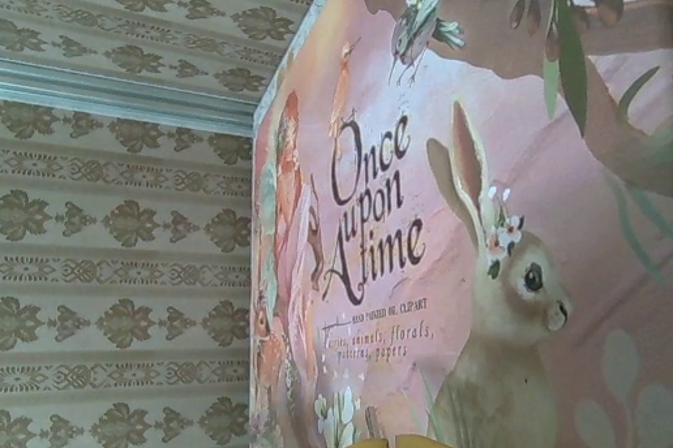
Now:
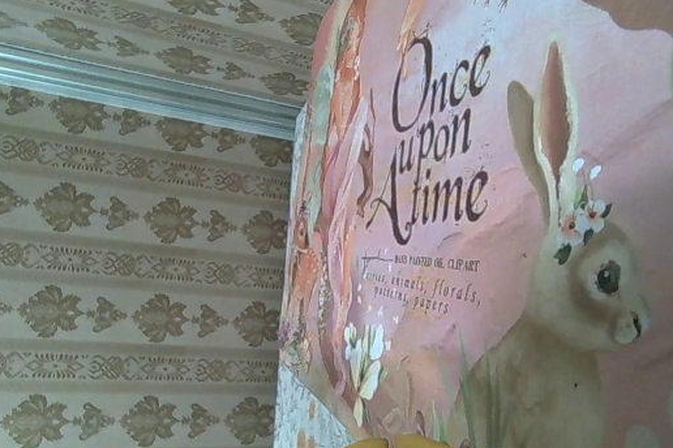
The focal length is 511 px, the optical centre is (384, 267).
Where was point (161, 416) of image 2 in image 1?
[132, 422]
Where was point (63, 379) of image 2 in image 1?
[26, 392]
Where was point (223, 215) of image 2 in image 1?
[185, 215]
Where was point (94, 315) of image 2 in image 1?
[56, 325]
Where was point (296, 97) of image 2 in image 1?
[252, 92]
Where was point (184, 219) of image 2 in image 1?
[144, 221]
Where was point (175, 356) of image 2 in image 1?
[143, 361]
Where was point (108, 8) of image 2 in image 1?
[51, 7]
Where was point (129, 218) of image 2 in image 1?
[87, 223]
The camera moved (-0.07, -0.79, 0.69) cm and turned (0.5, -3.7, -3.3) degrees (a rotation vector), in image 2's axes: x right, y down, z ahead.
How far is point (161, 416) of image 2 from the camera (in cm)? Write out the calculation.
In image 1: (132, 422)
Lens distortion: small
With the camera's turn undone = (132, 422) rotated by (-0.5, 3.7, 3.3) degrees = (163, 409)
Shift in y = 409 - 416 = -7 px, too small to triangulate
Depth ~ 70.2 cm
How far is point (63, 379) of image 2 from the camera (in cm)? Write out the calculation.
In image 1: (26, 392)
Lens distortion: small
With the camera's turn undone = (26, 392) rotated by (-0.5, 3.7, 3.3) degrees = (66, 372)
Shift in y = 372 - 379 = -7 px, too small to triangulate
Depth ~ 66.2 cm
